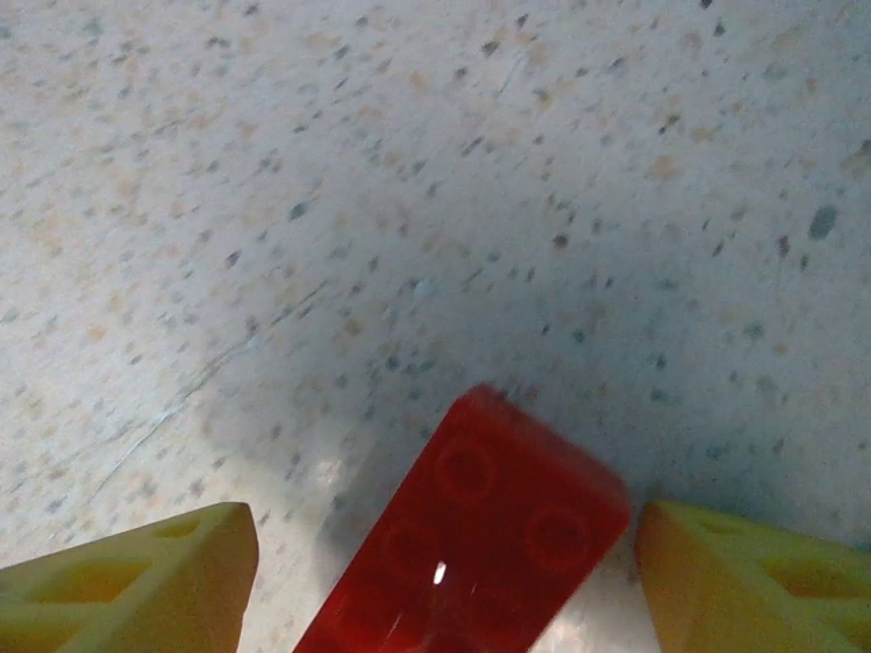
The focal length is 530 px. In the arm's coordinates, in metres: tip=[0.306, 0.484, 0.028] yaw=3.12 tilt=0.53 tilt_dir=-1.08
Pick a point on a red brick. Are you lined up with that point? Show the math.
Red brick: at (477, 546)
Where the gripper would land: (445, 529)
Offset right in the image ≈ 0.007 m
Offset up in the image ≈ 0.000 m
Image right, in the arm's axes = (cos(yaw), sin(yaw)) = (cos(3.12), sin(3.12)) = (-1.000, 0.022)
Image up, in the arm's axes = (-sin(yaw), cos(yaw)) = (-0.022, -1.000)
Move = offset right · image right + offset up · image up = 0.007 · (-1.000, 0.022) + 0.000 · (-0.022, -1.000) = (-0.007, 0.000) m
Target = tip + move = (0.306, 0.484) + (-0.007, 0.000) = (0.299, 0.484) m
Length of the move = √((-0.007)² + 0.000²) = 0.007 m
Lined up (within 0.02 m)? 0.007 < 0.02, so yes
